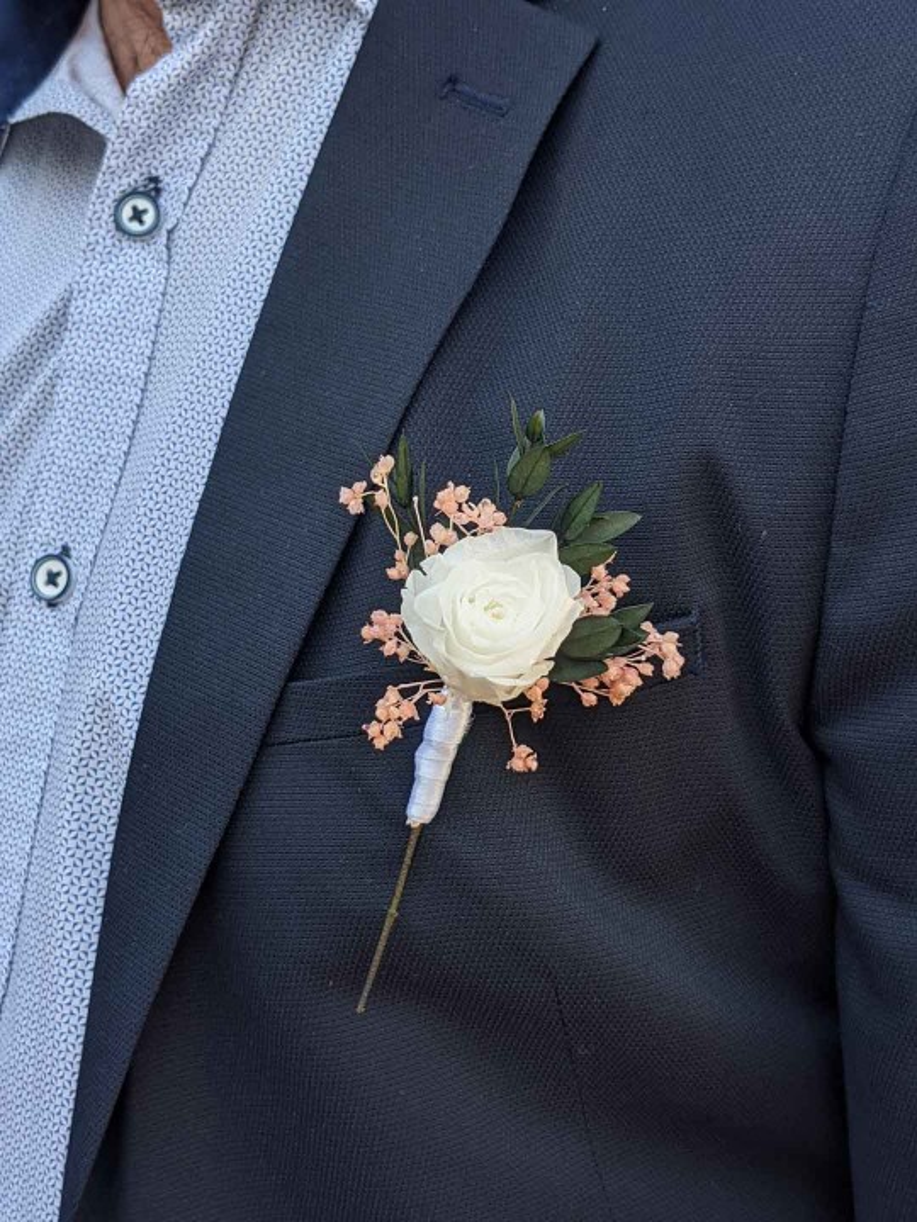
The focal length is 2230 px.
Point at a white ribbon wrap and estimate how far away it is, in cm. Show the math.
Pixel: (437, 756)
Endpoints: (415, 824), (455, 695)
Apparent size = √((455 - 415)² + (824 - 695)²) = 135 px
True size ≈ 3.2 cm
Distance from the camera = focal length × true size / apparent size = 2230 × 3.2 / 135 = 52.9 cm
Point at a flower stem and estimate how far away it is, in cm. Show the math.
Pixel: (389, 915)
Endpoints: (360, 1012), (418, 824)
Apparent size = √((418 - 360)² + (1012 - 824)²) = 197 px
True size ≈ 4.8 cm
Distance from the camera = focal length × true size / apparent size = 2230 × 4.8 / 197 = 54.3 cm
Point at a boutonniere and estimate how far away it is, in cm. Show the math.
Pixel: (498, 611)
Endpoints: (360, 1008), (544, 418)
Apparent size = √((544 - 360)² + (1008 - 418)²) = 618 px
True size ≈ 14.4 cm
Distance from the camera = focal length × true size / apparent size = 2230 × 14.4 / 618 = 52.0 cm
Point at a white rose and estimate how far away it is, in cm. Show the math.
Pixel: (491, 611)
Endpoints: (432, 666), (556, 552)
Apparent size = √((556 - 432)² + (666 - 552)²) = 168 px
True size ≈ 3.8 cm
Distance from the camera = focal length × true size / apparent size = 2230 × 3.8 / 168 = 50.4 cm
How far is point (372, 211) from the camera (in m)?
0.571
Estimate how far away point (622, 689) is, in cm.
53.1
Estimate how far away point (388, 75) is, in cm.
57.9
